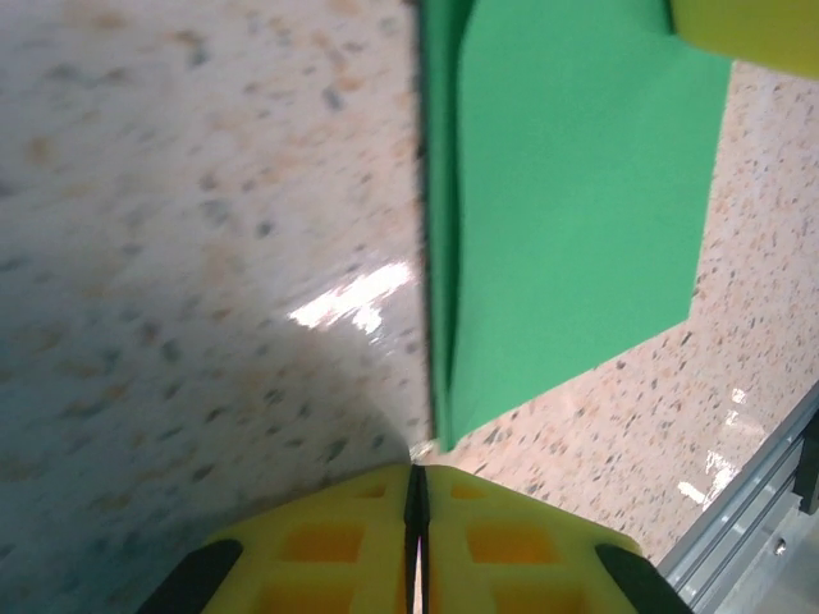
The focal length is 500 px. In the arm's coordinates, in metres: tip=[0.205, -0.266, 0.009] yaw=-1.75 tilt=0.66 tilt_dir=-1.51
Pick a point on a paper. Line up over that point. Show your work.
Paper: at (576, 192)
Going straight down, the gripper lands at: (411, 485)
Offset right in the picture ~ 0.038 m
Offset up in the picture ~ 0.053 m
Picture right, in the arm's axes = (cos(yaw), sin(yaw)) = (cos(-1.75), sin(-1.75)) = (-0.178, -0.984)
Picture up, in the arm's axes = (-sin(yaw), cos(yaw)) = (0.984, -0.178)
Move = offset right * picture right + offset up * picture up = 0.038 * (-0.178, -0.984) + 0.053 * (0.984, -0.178) = (0.045, -0.047) m
Target = tip + move = (0.205, -0.266) + (0.045, -0.047) = (0.250, -0.313) m
Length of the move = sqrt(0.045**2 + (-0.047)**2) = 0.065 m
Lined up before the move (within 0.02 m)? 0.065 >= 0.02, so no
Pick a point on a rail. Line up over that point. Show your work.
Rail: at (755, 505)
Going straight down, the gripper lands at: (411, 485)
Offset right in the picture ~ 0.211 m
Offset up in the picture ~ -0.111 m
Picture right, in the arm's axes = (cos(yaw), sin(yaw)) = (cos(-1.75), sin(-1.75)) = (-0.178, -0.984)
Picture up, in the arm's axes = (-sin(yaw), cos(yaw)) = (0.984, -0.178)
Move = offset right * picture right + offset up * picture up = 0.211 * (-0.178, -0.984) + (-0.111) * (0.984, -0.178) = (-0.147, -0.188) m
Target = tip + move = (0.205, -0.266) + (-0.147, -0.188) = (0.058, -0.454) m
Length of the move = sqrt((-0.147)**2 + (-0.188)**2) = 0.239 m
Lined up before the move (within 0.02 m)? 0.239 >= 0.02, so no
